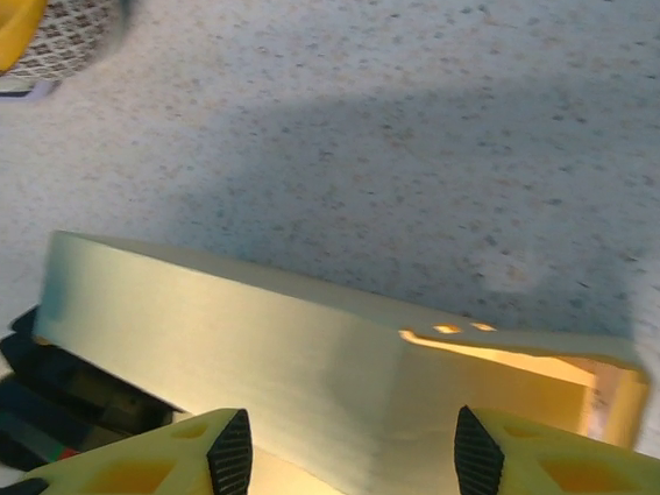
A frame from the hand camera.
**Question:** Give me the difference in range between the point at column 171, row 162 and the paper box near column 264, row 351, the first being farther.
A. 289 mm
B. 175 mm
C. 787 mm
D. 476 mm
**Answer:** B.

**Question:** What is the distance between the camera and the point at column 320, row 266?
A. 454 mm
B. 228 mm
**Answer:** B.

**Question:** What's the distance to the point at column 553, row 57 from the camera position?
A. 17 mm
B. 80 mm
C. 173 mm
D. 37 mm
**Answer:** C.

